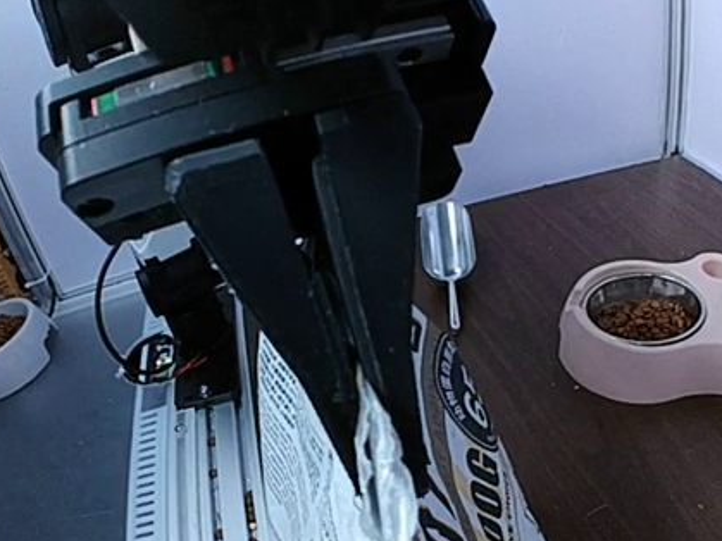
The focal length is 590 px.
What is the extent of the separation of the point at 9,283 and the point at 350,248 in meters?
0.82

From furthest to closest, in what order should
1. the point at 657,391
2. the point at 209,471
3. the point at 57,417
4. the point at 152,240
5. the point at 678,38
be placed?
the point at 678,38
the point at 57,417
the point at 152,240
the point at 209,471
the point at 657,391

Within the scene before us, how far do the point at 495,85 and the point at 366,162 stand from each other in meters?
0.73

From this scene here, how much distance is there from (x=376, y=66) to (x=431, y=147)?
0.163ft

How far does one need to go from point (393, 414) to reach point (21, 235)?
788 millimetres

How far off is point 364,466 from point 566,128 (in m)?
0.83

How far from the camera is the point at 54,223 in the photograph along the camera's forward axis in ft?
2.43

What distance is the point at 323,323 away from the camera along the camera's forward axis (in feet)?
0.37

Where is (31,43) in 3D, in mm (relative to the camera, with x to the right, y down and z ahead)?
(-414, -284, 618)

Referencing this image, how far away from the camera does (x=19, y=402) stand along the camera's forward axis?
2.008ft

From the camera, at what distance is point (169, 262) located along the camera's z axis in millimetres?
535

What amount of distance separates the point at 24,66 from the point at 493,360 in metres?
0.66

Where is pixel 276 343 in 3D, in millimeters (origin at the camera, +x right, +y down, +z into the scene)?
(-16, 14, 109)

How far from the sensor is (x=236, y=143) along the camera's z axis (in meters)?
0.11

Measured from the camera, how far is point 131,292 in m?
0.77

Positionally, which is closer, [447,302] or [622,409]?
[622,409]

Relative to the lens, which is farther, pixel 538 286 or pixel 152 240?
pixel 538 286

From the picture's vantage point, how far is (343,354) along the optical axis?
0.12 metres

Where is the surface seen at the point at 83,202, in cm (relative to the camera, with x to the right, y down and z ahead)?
(-5.7, -1.4, 11.2)

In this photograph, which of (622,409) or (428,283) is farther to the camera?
(428,283)

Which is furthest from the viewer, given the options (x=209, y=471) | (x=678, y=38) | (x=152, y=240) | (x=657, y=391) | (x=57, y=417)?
(x=678, y=38)

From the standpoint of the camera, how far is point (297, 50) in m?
0.11

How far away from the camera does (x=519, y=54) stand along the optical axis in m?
0.76
